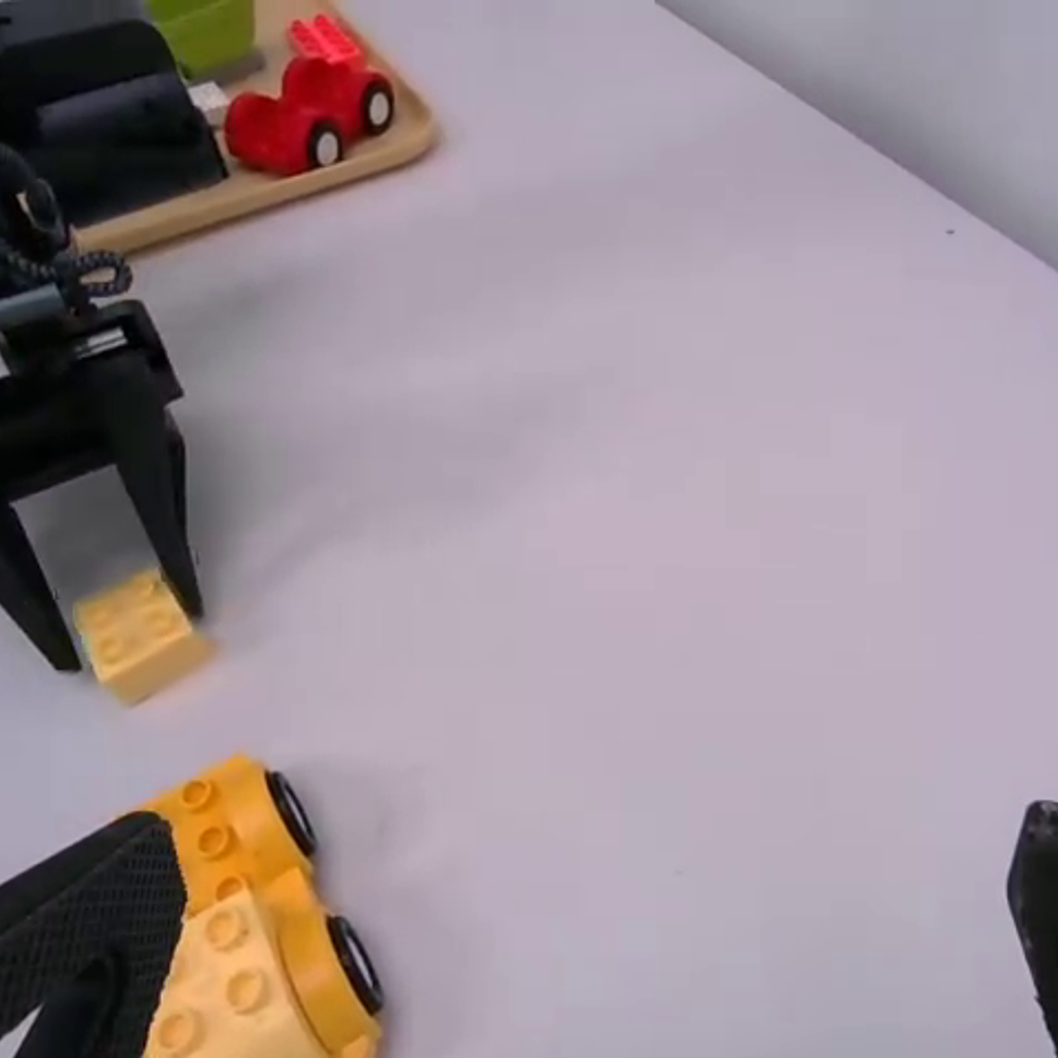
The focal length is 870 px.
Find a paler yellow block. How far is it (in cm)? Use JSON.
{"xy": [135, 629], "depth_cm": 28.4}
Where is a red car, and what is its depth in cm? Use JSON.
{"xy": [331, 104], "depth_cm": 47.5}
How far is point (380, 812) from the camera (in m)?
0.264
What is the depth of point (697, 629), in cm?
29.7
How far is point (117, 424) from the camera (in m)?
0.276
